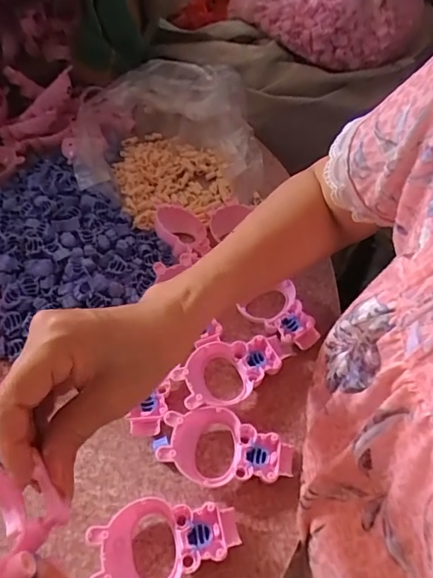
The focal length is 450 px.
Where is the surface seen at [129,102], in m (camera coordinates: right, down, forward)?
(-0.109, -0.233, 0.551)

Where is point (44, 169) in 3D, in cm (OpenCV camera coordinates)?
(-22.8, -15.8, 58.4)

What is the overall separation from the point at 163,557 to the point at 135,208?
0.36m

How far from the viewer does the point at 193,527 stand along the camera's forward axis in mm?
332

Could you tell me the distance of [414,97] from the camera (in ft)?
0.93

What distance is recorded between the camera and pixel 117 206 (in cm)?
54.6

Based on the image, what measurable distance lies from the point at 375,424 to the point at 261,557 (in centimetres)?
14.4

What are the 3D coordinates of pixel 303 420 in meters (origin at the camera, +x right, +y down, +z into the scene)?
(0.074, 0.112, 0.391)

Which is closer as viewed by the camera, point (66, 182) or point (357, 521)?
point (357, 521)

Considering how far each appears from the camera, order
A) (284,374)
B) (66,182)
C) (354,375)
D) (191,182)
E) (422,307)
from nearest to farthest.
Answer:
1. (422,307)
2. (354,375)
3. (284,374)
4. (66,182)
5. (191,182)

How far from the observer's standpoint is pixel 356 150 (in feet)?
1.10

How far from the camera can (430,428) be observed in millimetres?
232

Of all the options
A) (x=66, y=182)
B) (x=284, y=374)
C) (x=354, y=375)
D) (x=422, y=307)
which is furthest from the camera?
(x=66, y=182)

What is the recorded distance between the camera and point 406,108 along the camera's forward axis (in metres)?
0.29

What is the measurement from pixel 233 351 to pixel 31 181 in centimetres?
32.0

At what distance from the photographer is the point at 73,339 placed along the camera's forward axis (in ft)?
0.74

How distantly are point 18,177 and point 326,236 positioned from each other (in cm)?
42.4

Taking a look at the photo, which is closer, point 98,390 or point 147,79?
point 98,390

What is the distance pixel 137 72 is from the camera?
523 millimetres

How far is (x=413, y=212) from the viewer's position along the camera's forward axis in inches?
11.66

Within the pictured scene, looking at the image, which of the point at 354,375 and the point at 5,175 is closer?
the point at 354,375

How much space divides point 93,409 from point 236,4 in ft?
2.54

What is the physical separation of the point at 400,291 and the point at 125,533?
25.6cm
